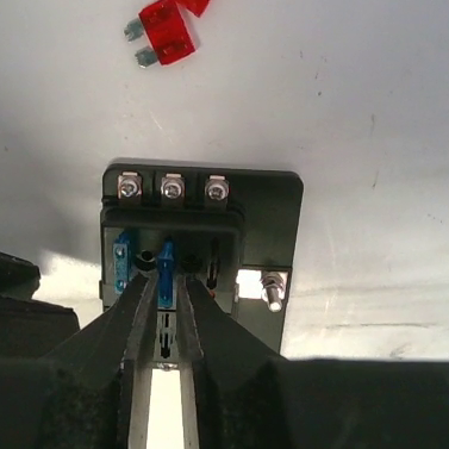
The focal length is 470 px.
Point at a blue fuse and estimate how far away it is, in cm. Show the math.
Position in the image: (164, 259)
Opposite edges: (166, 241), (166, 307)
Apparent size = 307 - 241 = 66 px
Actual size ≈ 2.3 cm
Distance from the camera = focal length · actual size / apparent size = 470 · 2.3 / 66 = 16.4 cm
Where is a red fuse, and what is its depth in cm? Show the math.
Position in the image: (162, 22)
Opposite edges: (145, 8), (171, 63)
Apparent size = √((171 - 145)² + (63 - 8)²) = 61 px
Actual size ≈ 1.9 cm
Distance from the camera = focal length · actual size / apparent size = 470 · 1.9 / 61 = 14.6 cm
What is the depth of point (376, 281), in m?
0.180
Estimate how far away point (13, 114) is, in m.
0.164
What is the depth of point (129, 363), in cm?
8.0
